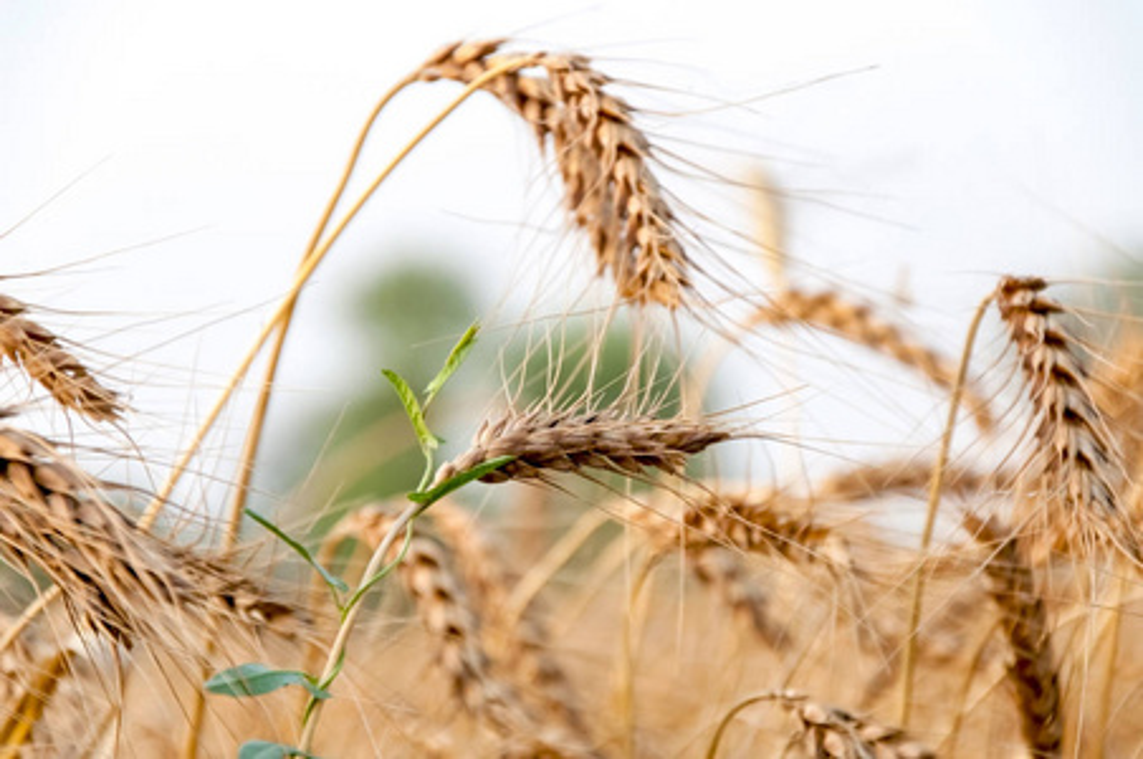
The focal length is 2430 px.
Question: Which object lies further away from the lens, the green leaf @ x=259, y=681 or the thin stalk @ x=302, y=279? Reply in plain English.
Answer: The thin stalk is further away.

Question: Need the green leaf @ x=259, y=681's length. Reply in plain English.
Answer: That's around 0.029 m.

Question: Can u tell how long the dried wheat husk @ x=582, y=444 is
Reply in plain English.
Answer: About 0.075 m.

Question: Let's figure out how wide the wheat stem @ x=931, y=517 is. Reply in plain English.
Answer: Probably around 0.003 m.

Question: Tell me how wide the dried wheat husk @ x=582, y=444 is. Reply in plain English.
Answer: I'd say 0.015 m.

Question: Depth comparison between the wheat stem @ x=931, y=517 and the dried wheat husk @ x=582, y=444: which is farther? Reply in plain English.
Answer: Probably the wheat stem.

